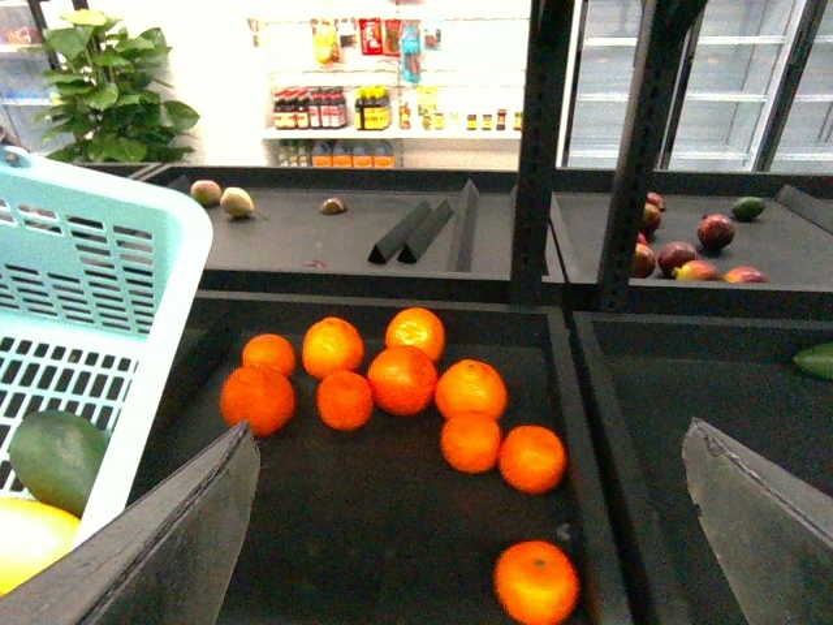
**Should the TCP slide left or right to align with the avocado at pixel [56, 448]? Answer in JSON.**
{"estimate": "left"}

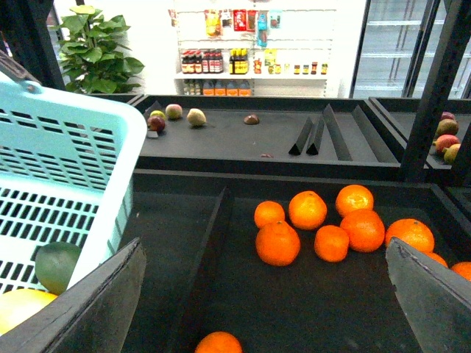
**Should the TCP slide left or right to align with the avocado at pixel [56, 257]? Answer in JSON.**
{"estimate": "left"}

